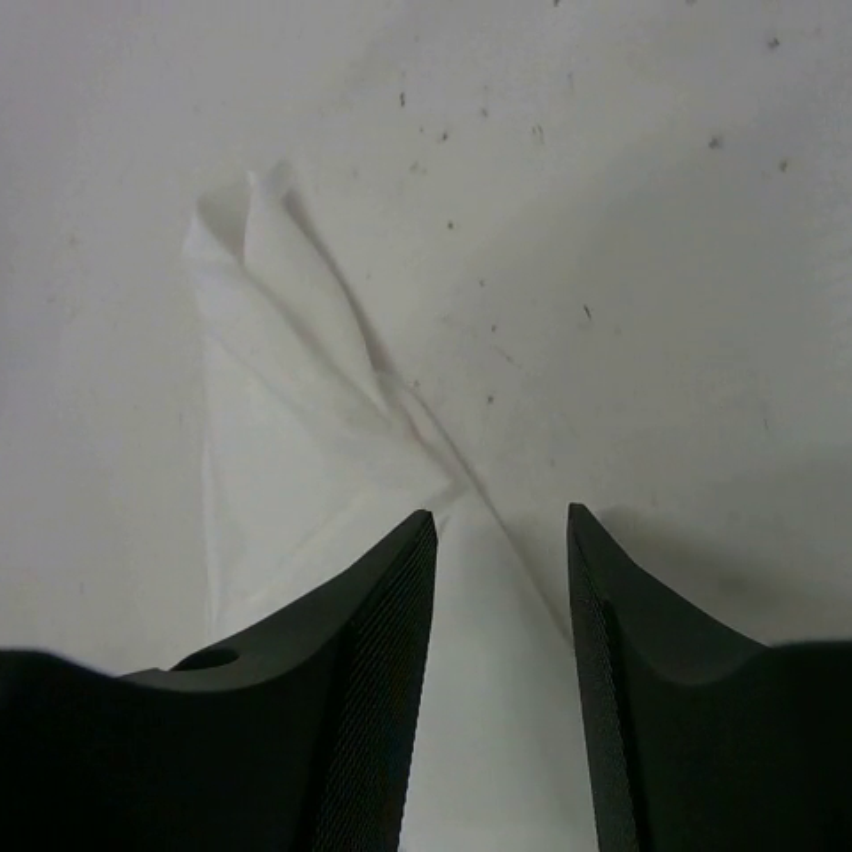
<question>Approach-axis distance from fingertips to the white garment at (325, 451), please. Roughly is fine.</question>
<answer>0.06m</answer>
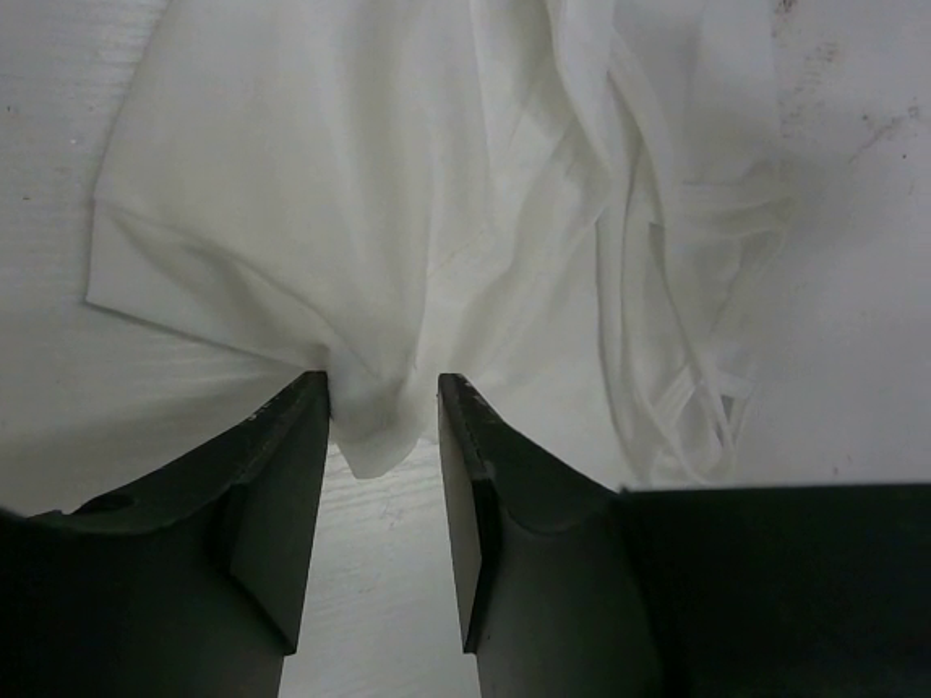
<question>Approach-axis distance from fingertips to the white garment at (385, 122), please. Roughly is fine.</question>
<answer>0.06m</answer>
